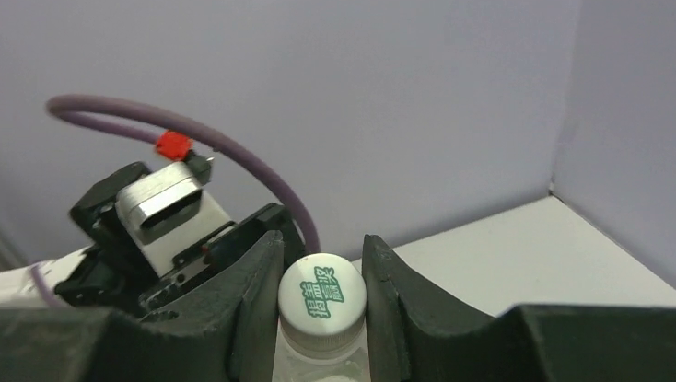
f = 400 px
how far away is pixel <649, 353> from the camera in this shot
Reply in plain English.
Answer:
I'd say 3.2cm.
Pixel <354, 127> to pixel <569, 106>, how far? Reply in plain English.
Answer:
Just about 43.6cm.
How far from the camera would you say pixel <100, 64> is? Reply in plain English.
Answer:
52.3cm from the camera.
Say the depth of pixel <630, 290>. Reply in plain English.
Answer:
I'd say 68.6cm.
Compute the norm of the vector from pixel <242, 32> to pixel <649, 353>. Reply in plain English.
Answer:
roughly 59.1cm
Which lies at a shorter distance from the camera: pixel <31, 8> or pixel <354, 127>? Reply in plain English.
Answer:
Pixel <31, 8> is closer to the camera.
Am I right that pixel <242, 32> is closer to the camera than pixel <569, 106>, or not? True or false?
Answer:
true
